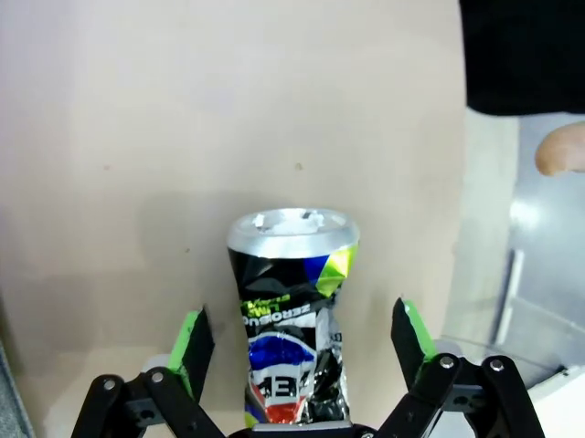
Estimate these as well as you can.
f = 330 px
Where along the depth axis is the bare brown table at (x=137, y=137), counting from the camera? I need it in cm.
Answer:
13.2 centimeters
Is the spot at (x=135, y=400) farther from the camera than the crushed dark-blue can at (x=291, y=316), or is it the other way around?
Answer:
The crushed dark-blue can at (x=291, y=316)
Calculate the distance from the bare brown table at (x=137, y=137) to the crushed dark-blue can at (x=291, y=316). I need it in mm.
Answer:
99 millimeters
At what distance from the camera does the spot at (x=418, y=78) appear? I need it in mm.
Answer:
156 millimeters
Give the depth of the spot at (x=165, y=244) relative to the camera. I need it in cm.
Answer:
14.3 centimeters
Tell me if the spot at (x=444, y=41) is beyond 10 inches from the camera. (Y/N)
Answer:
N
